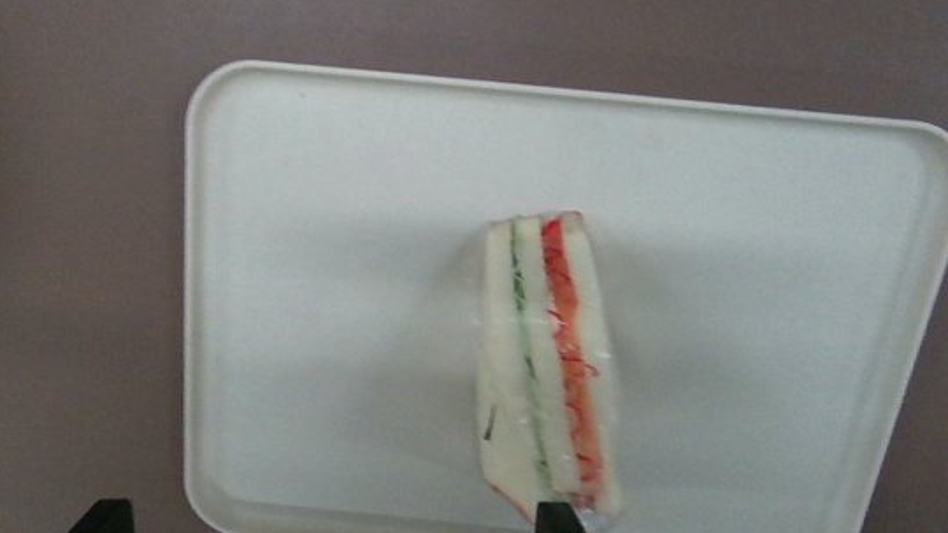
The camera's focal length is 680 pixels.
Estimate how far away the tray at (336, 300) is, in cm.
36.4
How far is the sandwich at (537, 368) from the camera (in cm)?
31.5
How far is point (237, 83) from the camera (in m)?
0.339
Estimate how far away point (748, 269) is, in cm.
35.0
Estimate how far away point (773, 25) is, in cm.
32.0
